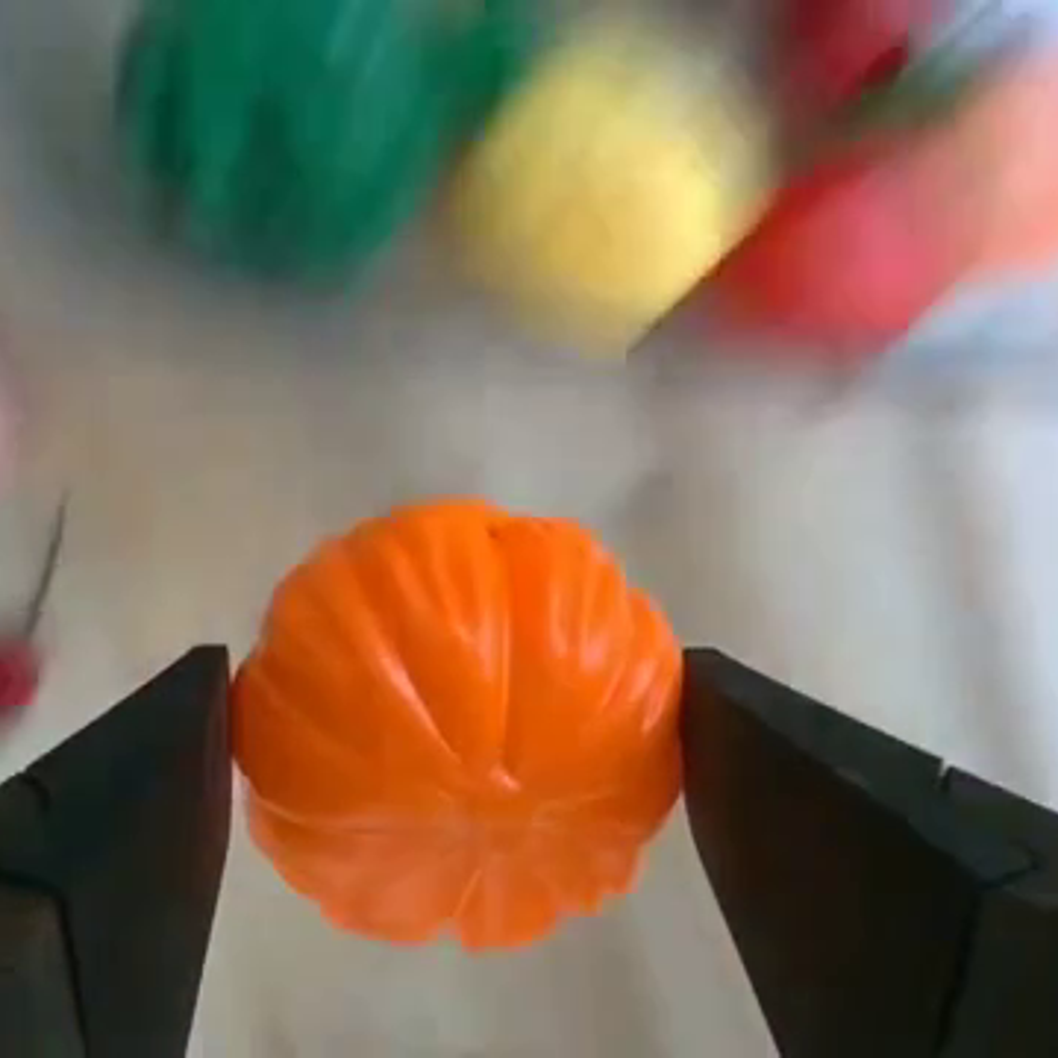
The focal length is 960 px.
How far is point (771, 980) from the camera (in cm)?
8.5
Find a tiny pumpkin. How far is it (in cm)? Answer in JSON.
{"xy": [459, 671], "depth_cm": 8.9}
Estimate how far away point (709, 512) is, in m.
0.238
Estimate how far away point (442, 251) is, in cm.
18.8
